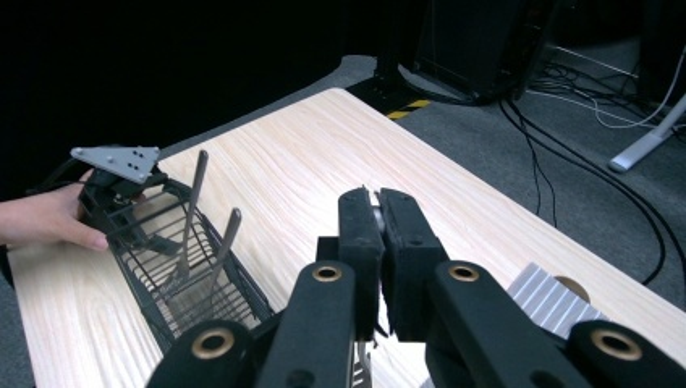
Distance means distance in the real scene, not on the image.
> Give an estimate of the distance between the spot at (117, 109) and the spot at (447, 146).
~126.2 cm.
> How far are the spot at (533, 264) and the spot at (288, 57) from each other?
~115.1 cm.
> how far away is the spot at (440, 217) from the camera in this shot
~50.8 cm.
